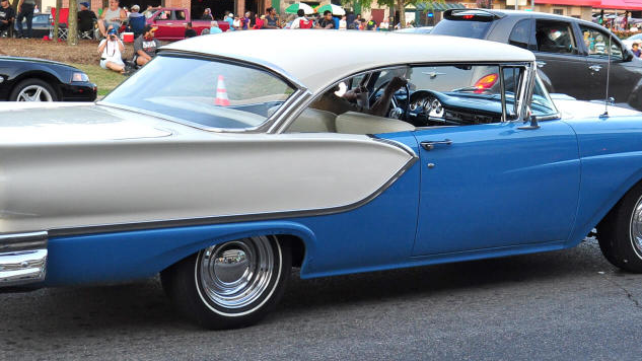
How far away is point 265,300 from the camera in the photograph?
503cm

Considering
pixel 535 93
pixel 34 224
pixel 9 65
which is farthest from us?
pixel 9 65

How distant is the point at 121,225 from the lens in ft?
14.6

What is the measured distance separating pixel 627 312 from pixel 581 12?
59.5 m

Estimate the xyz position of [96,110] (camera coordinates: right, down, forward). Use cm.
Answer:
(-122, -38, 555)

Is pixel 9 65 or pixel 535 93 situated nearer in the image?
pixel 535 93

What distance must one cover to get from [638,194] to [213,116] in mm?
2895

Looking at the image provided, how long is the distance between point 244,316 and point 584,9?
60.7m

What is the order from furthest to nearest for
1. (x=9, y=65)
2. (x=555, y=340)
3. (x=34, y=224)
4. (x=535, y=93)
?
1. (x=9, y=65)
2. (x=535, y=93)
3. (x=555, y=340)
4. (x=34, y=224)

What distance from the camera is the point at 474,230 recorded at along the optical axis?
5608 mm

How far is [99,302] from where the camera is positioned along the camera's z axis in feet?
17.8

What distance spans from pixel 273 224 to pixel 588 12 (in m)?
61.9

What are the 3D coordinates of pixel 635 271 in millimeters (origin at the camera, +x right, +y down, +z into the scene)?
(2018, 583, 6613)

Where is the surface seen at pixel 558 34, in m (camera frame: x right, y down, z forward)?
(3.18, -1.95, 13.77)

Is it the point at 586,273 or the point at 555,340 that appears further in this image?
the point at 586,273

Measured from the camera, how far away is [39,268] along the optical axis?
13.8 ft

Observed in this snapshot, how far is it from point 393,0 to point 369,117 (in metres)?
34.8

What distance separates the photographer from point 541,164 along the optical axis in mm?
5820

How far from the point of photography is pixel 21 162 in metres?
4.20

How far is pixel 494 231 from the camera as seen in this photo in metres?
5.71

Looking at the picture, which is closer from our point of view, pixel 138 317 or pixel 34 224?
pixel 34 224

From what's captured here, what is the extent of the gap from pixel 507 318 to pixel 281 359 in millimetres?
1452

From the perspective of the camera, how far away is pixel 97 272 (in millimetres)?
4461
